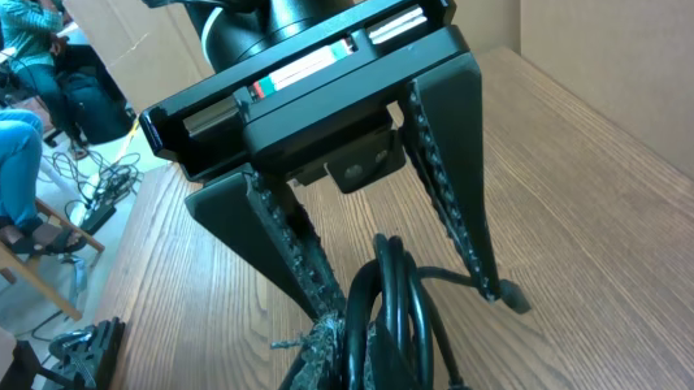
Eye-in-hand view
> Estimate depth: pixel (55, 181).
2.78 m from the camera.
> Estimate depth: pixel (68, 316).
1.94 m from the camera.
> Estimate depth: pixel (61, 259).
2.26 m from the camera.
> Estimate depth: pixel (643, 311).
0.40 m from the camera.
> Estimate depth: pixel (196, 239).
0.68 m from the camera.
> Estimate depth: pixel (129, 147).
3.19 m from the camera.
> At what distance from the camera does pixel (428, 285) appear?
The depth is 0.49 m.
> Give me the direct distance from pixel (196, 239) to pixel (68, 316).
About 1.68 m apart.
